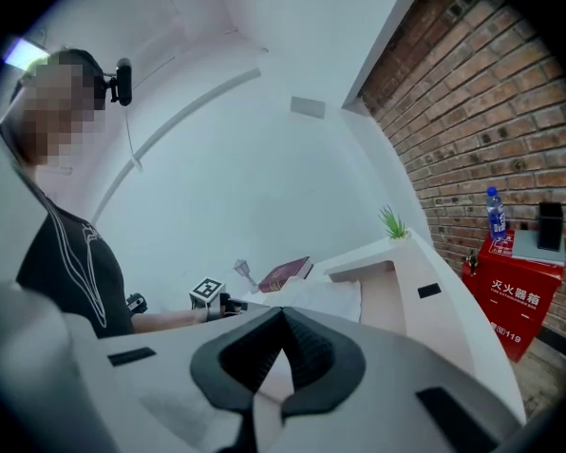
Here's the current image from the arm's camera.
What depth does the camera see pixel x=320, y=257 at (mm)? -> 868
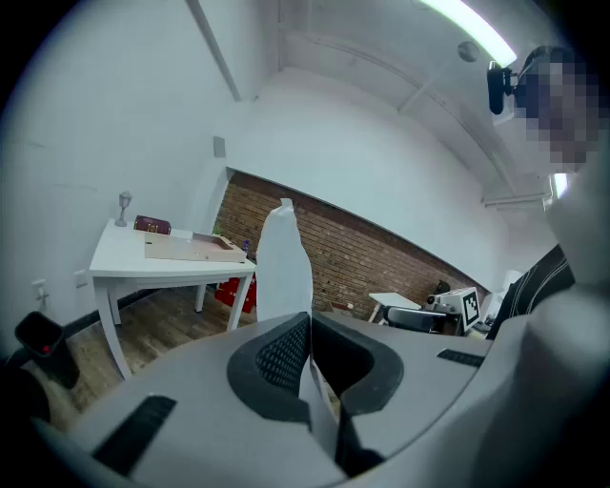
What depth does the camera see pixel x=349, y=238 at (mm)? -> 1585
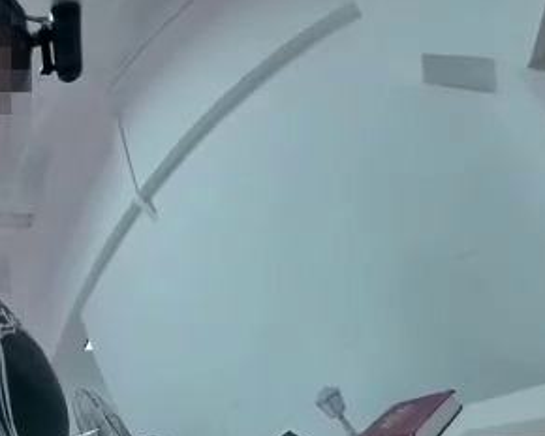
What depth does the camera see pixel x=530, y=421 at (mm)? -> 155
